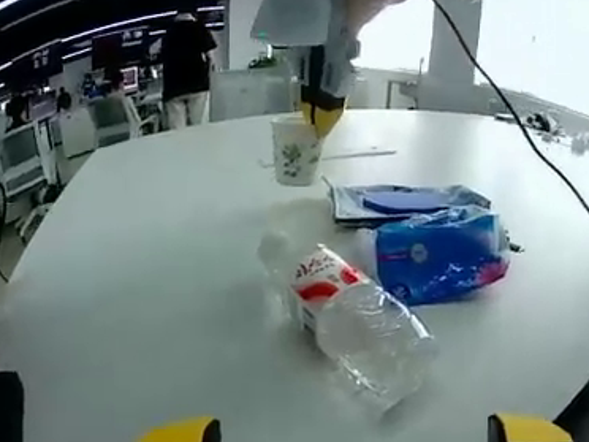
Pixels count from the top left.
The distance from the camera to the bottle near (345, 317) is 201 millimetres.
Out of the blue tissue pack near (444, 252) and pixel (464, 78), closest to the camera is the blue tissue pack near (444, 252).
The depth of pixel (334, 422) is 179 millimetres.
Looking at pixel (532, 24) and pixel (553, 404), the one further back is pixel (532, 24).
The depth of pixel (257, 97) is 1790 millimetres.
